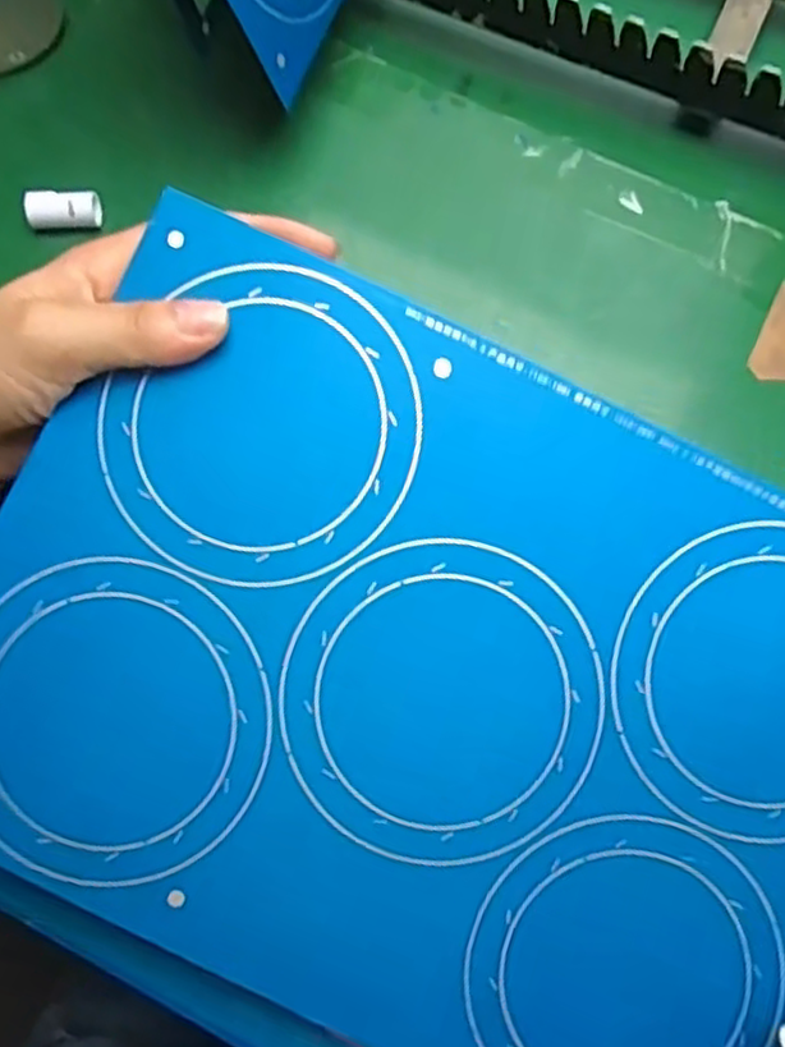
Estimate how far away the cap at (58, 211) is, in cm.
37.1
